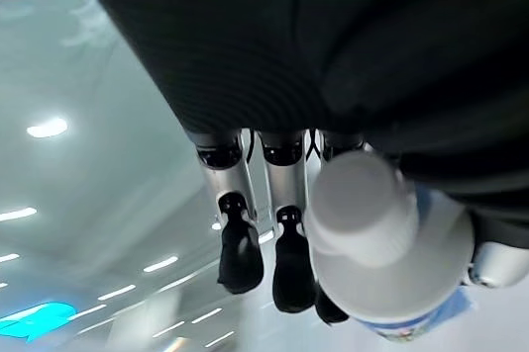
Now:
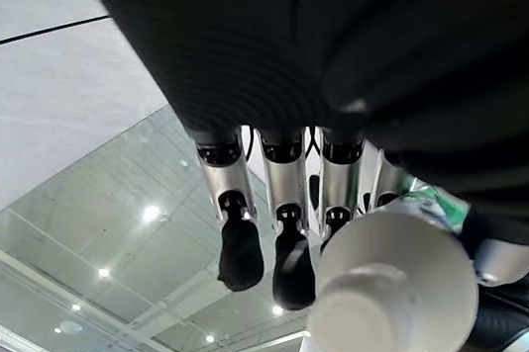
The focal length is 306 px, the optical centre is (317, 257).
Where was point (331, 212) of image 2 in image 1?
moved
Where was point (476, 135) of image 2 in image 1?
on the gripper
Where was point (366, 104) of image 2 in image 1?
on the gripper
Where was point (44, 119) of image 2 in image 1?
out of view
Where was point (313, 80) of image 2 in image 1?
on the gripper
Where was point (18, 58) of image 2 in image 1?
out of view
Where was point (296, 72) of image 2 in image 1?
on the gripper
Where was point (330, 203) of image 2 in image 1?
moved
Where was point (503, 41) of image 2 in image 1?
on the gripper
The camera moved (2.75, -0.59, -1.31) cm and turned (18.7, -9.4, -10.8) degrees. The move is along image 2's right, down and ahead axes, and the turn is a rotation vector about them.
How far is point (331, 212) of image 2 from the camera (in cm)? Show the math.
Same point in image 1: it moved, so can't triangulate
Depth ≈ 14.4 cm
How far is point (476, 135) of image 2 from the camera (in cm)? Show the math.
Same point in image 1: it moves with the camera, so can't triangulate
Depth ≈ 5.0 cm
